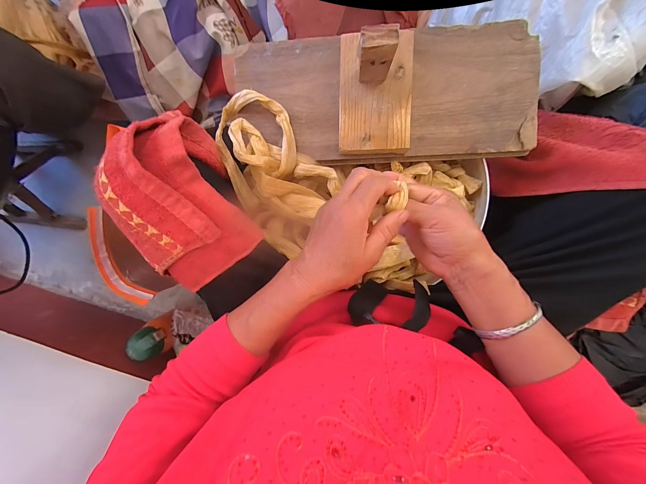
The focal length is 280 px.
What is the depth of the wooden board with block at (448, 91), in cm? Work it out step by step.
Edges: (234, 88), (540, 70)
True span ~ 33.9 cm
Apparent span = sqrt((540 - 234)**2 + (88 - 70)**2) = 307 px
Depth = focal length * true span / apparent span = 280 * 33.9 / 307 = 30.9 cm
